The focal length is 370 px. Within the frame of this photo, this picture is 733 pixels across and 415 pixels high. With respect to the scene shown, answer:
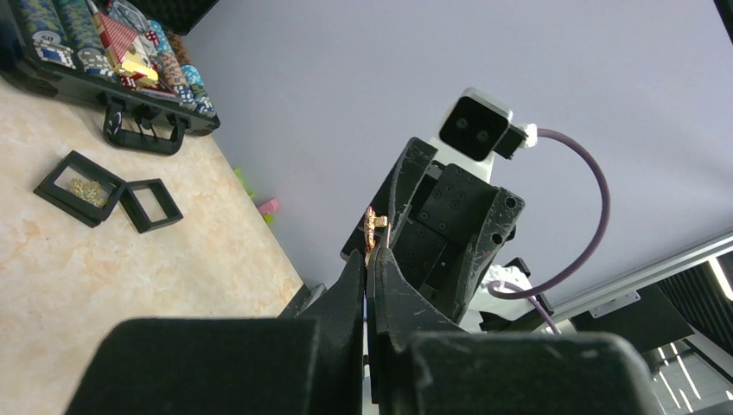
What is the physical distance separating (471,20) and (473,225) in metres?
0.606

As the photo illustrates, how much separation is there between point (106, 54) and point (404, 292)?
2.022 ft

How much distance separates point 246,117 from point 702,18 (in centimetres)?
90.0

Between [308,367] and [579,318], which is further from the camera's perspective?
[579,318]

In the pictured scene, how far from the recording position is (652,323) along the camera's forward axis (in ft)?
2.888

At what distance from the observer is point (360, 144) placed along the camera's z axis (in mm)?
808

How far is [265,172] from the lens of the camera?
854 millimetres

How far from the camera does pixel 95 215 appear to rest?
43.0 centimetres

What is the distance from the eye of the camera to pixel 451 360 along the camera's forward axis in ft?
0.104

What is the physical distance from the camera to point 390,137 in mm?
795

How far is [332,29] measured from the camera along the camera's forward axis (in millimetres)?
766

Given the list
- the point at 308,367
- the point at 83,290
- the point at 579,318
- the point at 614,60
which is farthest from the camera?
the point at 579,318

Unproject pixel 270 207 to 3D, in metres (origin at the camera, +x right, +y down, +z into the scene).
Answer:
(-0.230, -0.001, 0.845)

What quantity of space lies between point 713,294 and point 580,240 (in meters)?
3.541

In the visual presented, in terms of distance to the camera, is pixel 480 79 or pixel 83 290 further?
pixel 480 79

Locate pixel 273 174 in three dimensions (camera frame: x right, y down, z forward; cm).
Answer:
(-22.6, -7.6, 85.3)

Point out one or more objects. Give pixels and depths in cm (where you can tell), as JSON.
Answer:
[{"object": "black square box", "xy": [60, 197], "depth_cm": 41.0}, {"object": "beige marbled table", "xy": [130, 277], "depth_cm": 45.1}, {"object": "purple cable", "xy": [605, 199]}, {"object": "small gold-coloured metal brooch", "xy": [370, 231], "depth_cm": 14.9}]

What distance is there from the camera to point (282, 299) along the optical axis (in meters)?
0.719
